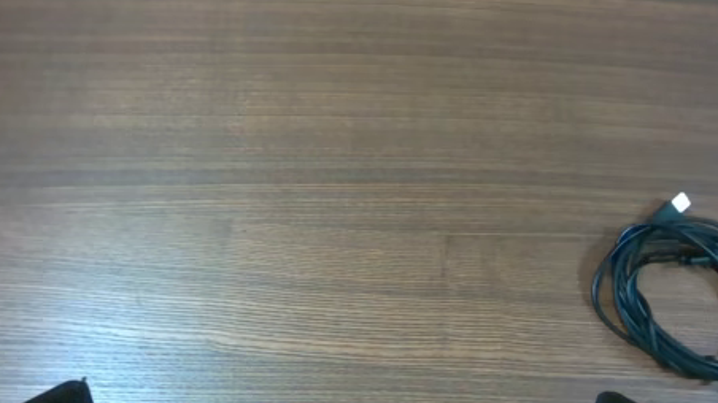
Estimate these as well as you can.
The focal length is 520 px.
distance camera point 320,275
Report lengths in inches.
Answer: 14.7 inches.
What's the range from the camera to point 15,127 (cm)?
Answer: 42.8 centimetres.
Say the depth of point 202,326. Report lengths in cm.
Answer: 35.1 centimetres.
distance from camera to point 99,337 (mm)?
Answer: 344 millimetres.
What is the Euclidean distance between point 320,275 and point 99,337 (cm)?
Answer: 15.8 centimetres.
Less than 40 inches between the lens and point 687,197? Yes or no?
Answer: Yes.
